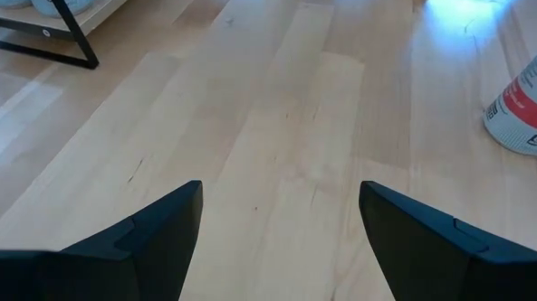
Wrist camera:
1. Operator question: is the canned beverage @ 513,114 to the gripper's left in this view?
No
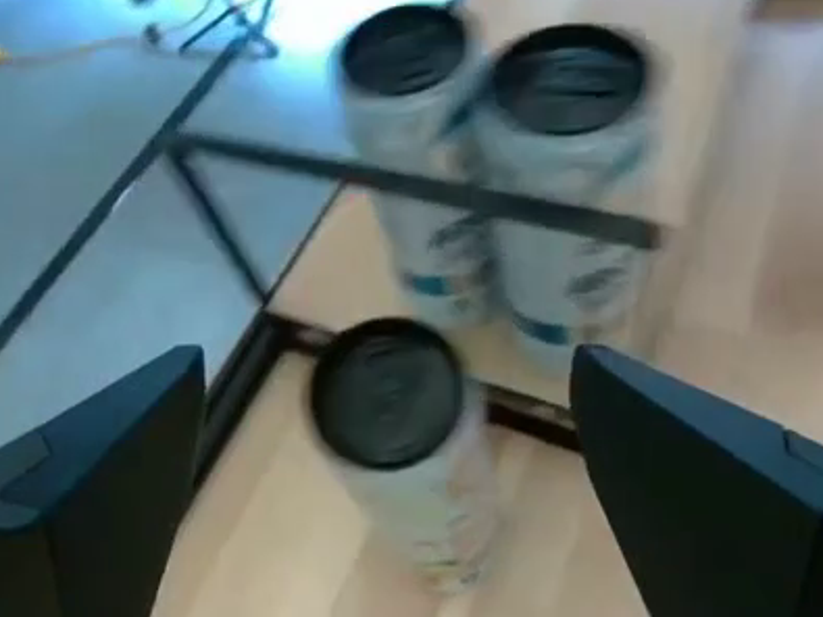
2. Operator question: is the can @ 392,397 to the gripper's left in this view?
No
